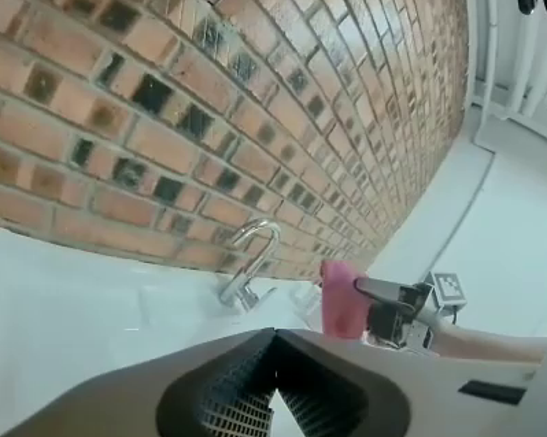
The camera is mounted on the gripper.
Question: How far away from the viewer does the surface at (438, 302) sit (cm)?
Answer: 25.9cm

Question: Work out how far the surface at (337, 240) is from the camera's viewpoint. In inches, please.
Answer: 35.0in

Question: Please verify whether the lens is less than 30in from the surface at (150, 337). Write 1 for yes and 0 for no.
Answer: 1

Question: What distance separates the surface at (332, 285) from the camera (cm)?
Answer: 34.1cm

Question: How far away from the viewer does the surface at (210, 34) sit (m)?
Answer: 0.239m

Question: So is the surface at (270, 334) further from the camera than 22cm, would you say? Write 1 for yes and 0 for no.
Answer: 0

